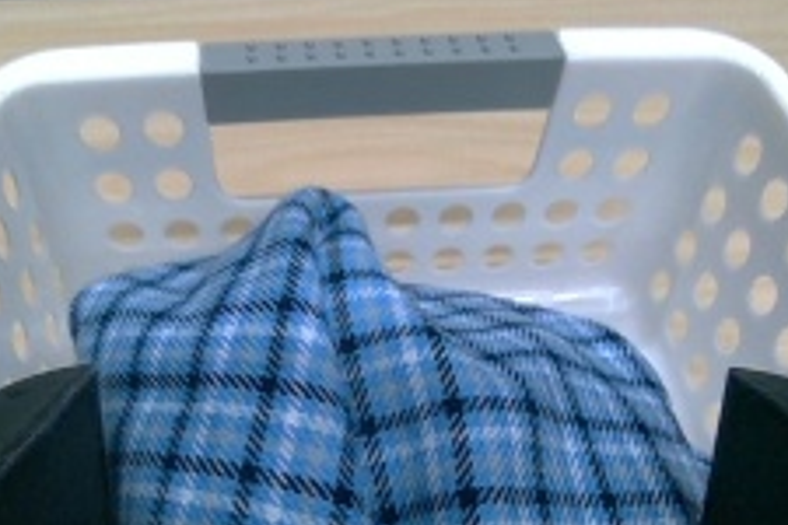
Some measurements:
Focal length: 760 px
The basket at (691,225) sits toward which compass direction, east or west, if this photo was taken with the camera level and looking south?
=> west
Which way should the camera turn, right or left, for the basket at (691,225) to leave the frame before whatever is at the centre of the current view does?
=> left
